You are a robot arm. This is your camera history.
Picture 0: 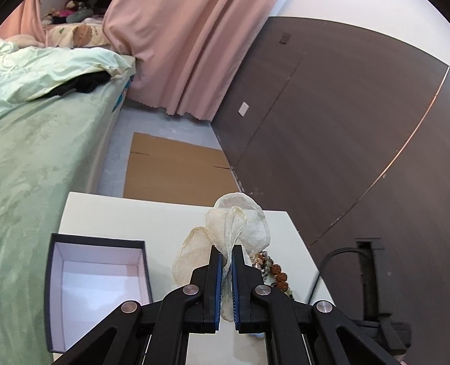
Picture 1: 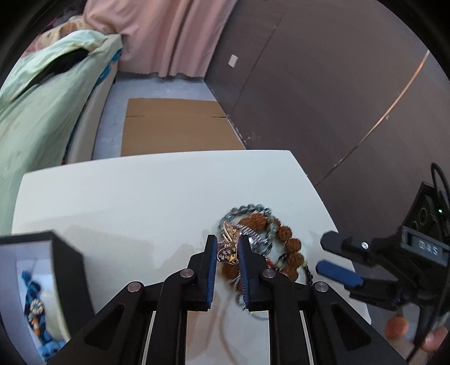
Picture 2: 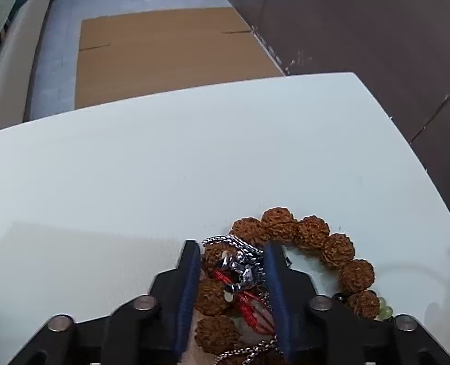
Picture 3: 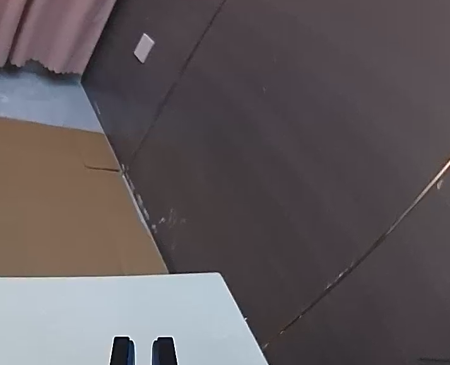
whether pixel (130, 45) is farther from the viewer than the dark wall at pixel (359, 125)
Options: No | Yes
Yes
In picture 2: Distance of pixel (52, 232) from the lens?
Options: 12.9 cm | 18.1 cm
12.9 cm
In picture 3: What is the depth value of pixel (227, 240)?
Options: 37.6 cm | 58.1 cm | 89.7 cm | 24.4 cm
89.7 cm
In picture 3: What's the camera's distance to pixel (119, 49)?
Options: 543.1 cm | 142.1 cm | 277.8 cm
142.1 cm
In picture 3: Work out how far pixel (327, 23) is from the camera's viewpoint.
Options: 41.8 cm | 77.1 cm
77.1 cm
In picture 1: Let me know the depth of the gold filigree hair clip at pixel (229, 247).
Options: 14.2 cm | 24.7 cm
14.2 cm
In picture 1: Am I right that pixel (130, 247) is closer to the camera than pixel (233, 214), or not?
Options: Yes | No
Yes
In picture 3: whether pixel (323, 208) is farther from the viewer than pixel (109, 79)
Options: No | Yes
No
